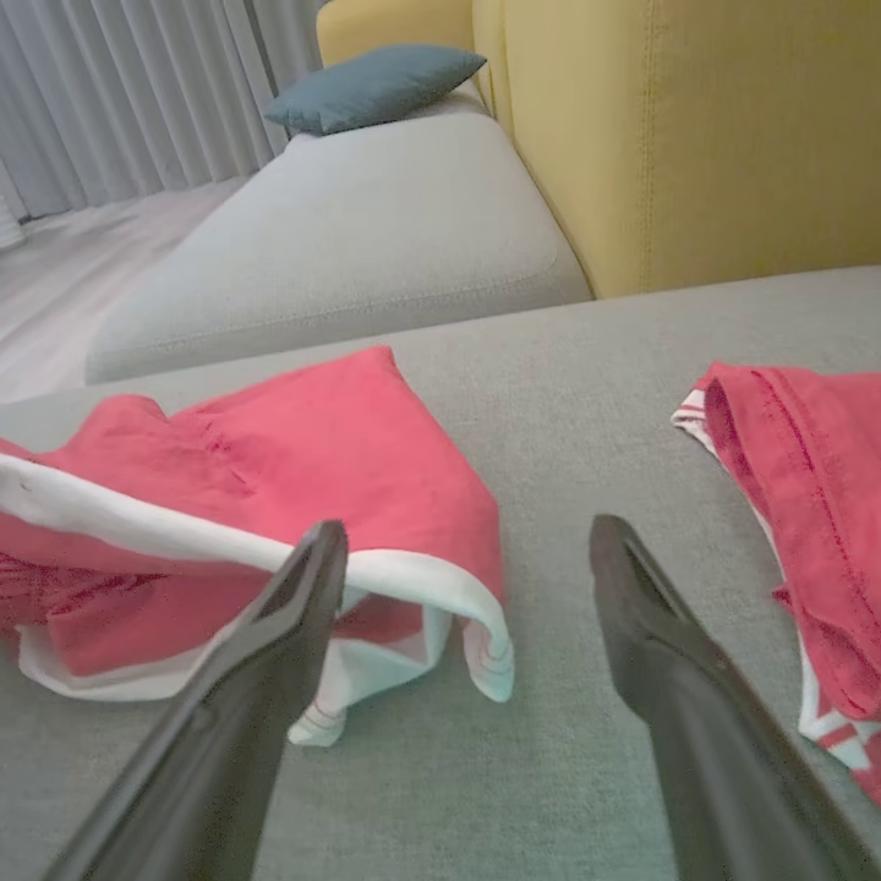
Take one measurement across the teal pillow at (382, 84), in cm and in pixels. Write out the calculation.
True span ~ 52.5 cm
Opposite edges: (282, 124), (469, 51)
Apparent span = sqrt((469 - 282)**2 + (124 - 51)**2) = 201 px
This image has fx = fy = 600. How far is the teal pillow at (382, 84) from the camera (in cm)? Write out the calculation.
Depth = focal length * true span / apparent span = 600 * 52.5 / 201 = 156.7 cm
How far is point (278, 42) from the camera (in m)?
3.097
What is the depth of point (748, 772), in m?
0.062
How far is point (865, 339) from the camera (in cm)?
32.1
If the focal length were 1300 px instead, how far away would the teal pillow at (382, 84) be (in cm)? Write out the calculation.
Depth = focal length * true span / apparent span = 1300 * 52.5 / 201 = 339.6 cm
